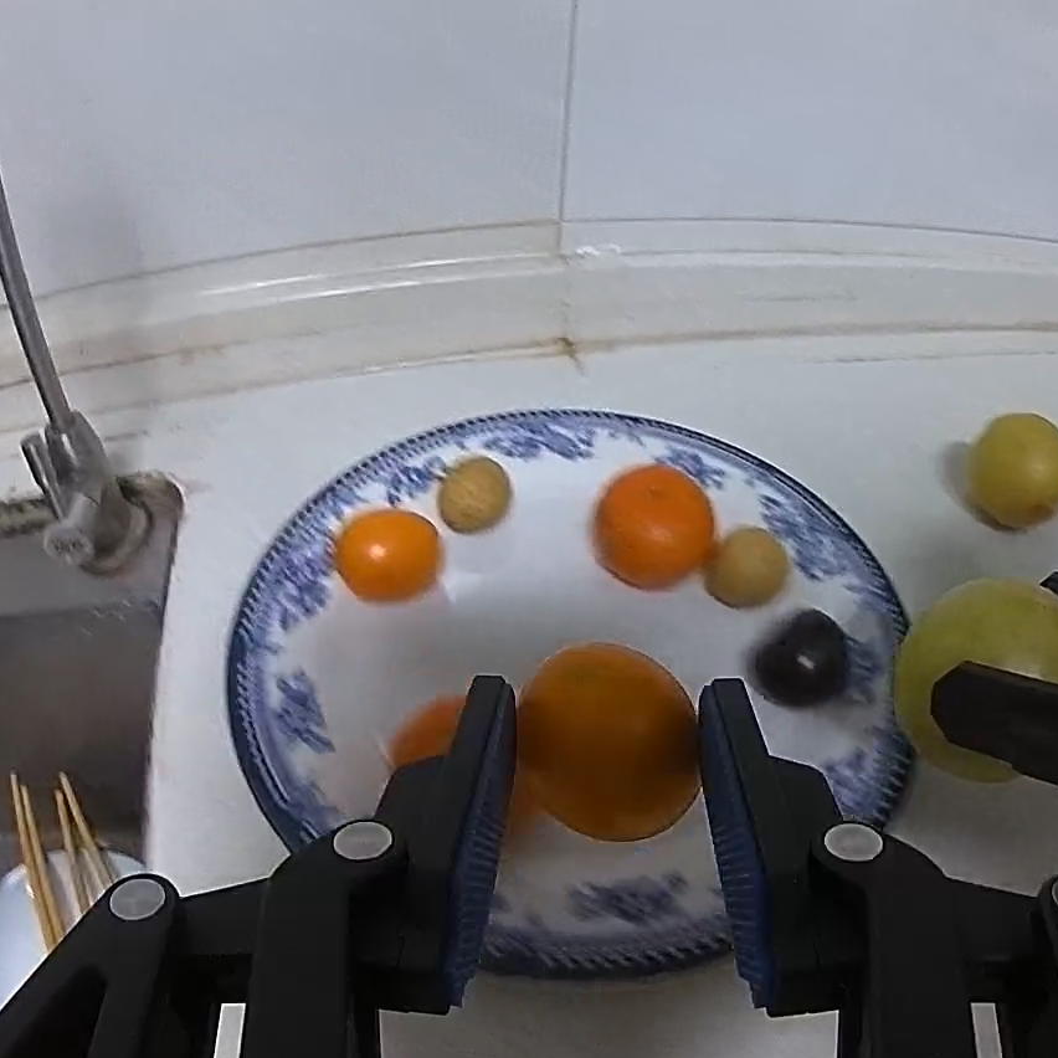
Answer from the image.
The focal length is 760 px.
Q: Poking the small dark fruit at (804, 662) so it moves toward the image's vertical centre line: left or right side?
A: right
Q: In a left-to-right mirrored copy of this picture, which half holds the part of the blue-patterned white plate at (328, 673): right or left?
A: right
